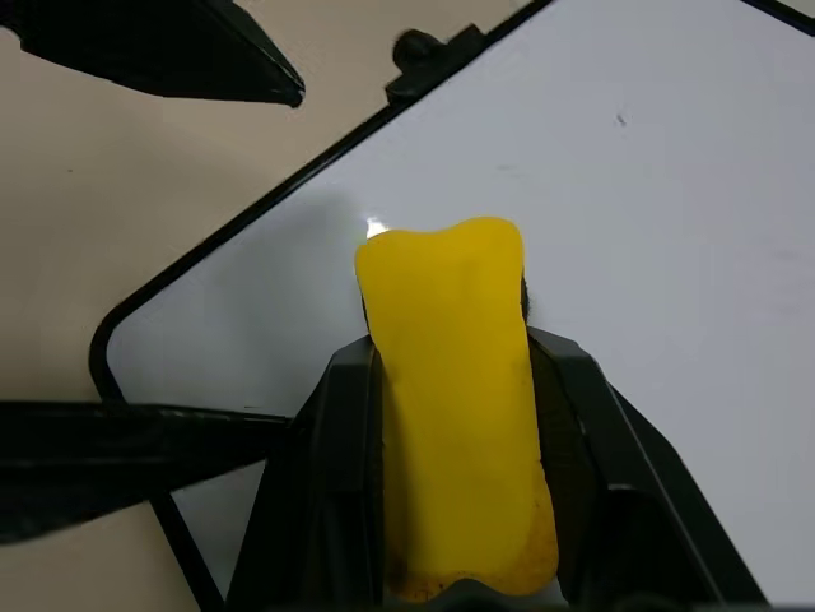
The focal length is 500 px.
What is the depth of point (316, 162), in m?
0.128
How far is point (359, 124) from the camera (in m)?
0.133
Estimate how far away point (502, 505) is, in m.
0.081
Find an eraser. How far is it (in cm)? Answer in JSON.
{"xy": [451, 384], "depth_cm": 8.8}
